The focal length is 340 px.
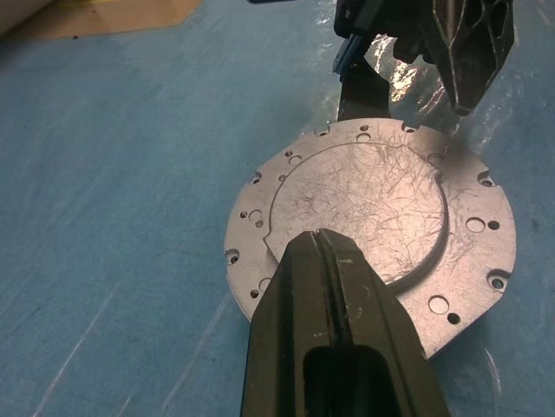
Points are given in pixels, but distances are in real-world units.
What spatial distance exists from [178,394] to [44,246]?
0.131 metres

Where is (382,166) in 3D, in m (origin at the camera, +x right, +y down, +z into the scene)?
(0.036, -0.016, 0.122)

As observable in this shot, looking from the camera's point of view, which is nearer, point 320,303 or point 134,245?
point 320,303

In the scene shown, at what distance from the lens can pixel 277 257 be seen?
4.39 inches

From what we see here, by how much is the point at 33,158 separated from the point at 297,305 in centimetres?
28.7

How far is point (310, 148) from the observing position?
0.137m

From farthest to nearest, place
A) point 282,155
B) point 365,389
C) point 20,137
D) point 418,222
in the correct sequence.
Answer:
point 20,137 > point 282,155 > point 418,222 > point 365,389

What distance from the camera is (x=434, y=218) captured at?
4.13 inches

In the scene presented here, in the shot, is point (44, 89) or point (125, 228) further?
point (44, 89)

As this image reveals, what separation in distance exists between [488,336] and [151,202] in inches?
6.99

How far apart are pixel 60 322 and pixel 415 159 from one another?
0.577 ft

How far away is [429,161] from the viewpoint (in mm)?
121

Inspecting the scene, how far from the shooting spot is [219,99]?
0.841ft

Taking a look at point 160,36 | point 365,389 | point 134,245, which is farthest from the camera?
point 160,36

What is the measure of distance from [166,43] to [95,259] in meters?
0.252

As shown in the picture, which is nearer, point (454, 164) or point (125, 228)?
point (454, 164)

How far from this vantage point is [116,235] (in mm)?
190

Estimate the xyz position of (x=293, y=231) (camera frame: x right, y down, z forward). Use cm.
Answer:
(0.4, 0.7, 11.4)

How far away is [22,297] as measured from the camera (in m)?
0.178

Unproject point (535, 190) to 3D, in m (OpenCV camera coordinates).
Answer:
(0.116, -0.009, 0.155)

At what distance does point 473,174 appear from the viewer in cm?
11.4

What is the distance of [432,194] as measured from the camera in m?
0.110

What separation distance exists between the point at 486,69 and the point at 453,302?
72 millimetres
